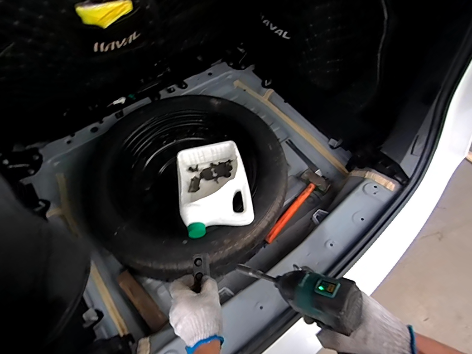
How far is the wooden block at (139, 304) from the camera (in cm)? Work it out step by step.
Endpoints: (121, 272), (162, 328)
True size ≈ 20.1 cm
Apparent size = √((162 − 121)² + (328 − 272)²) = 69 px
Focal length ≈ 260 px
Distance from the camera = focal length × true size ÷ apparent size = 260 × 20.1 ÷ 69 = 75.7 cm
